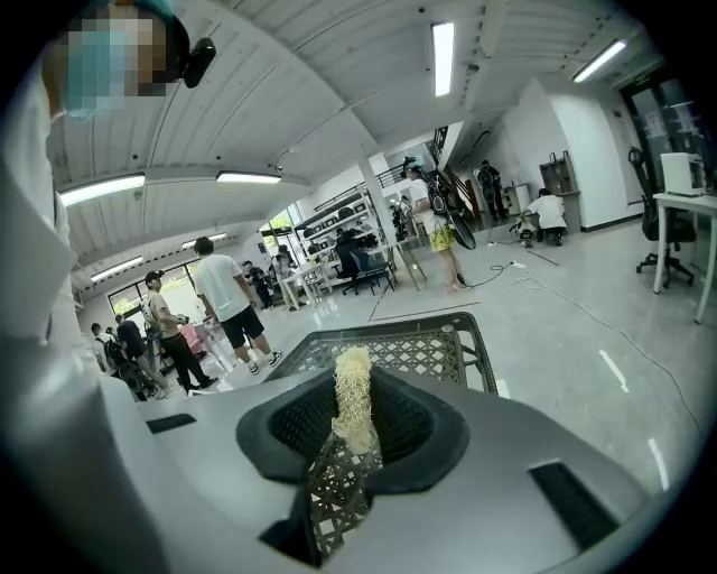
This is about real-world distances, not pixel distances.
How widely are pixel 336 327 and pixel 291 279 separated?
173.2cm

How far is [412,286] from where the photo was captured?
2468 mm

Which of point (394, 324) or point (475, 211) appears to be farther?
point (475, 211)

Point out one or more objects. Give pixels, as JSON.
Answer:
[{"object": "sponge", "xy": [353, 392]}]

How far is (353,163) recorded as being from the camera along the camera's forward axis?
128.23 inches

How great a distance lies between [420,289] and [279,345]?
7.048 ft

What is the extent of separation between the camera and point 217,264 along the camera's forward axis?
1469 millimetres

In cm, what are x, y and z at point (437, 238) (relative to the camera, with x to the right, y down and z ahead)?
(90.3, -51.8, 175.1)

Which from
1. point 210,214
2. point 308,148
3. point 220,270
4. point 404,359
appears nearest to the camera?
point 404,359

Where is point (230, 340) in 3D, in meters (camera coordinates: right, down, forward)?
(-1.429, 0.630, 1.605)

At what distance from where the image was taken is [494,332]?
104.8 centimetres

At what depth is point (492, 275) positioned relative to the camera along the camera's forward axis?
178.1 centimetres

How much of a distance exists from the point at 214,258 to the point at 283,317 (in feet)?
7.124

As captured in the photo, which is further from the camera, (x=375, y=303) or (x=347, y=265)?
(x=347, y=265)

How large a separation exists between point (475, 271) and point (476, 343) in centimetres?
221.6

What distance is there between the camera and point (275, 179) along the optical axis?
2492 mm

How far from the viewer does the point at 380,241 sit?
316.6 centimetres

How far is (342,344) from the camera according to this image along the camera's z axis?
0.564 m
